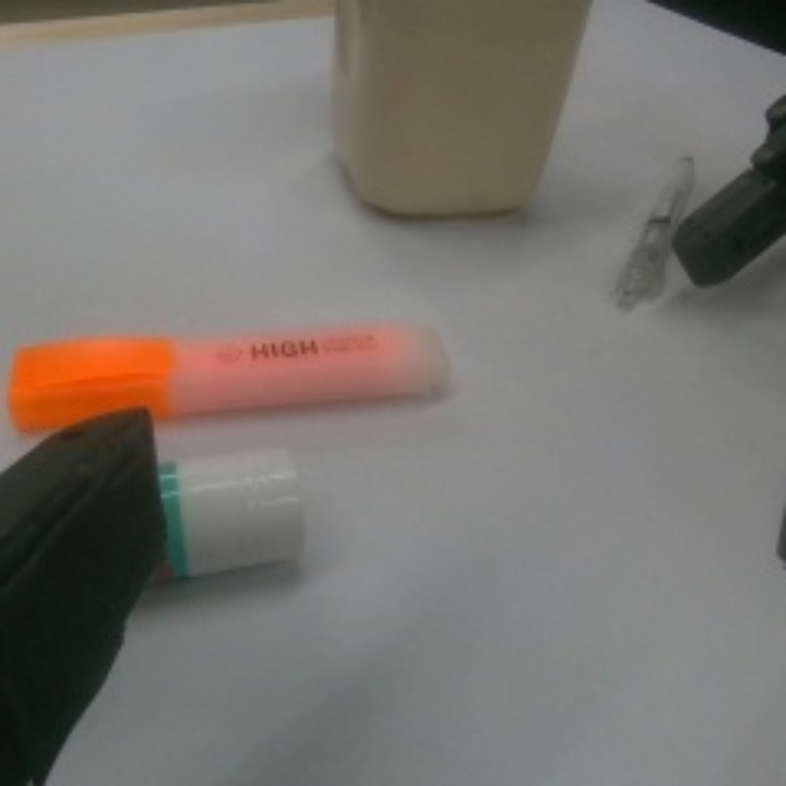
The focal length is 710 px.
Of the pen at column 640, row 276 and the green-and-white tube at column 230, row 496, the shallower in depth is the green-and-white tube.
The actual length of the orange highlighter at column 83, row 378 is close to 12.0 cm.
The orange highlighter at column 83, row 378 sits 18.8 cm from the camera.
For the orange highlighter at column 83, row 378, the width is 2.0 cm.
